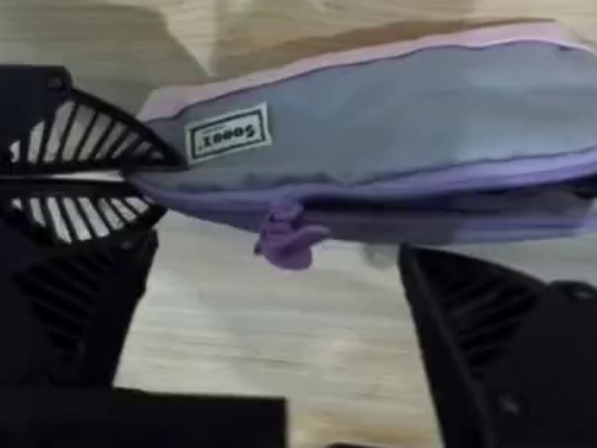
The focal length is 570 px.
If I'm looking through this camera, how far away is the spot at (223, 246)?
about 344 mm
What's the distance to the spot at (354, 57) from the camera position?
about 256 mm
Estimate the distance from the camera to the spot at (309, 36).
about 278 mm
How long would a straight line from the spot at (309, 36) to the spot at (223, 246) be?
about 134 mm
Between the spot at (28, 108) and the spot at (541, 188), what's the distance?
about 190 mm
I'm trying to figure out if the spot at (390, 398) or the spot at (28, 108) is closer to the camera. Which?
the spot at (28, 108)
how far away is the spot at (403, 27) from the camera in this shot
about 273 mm
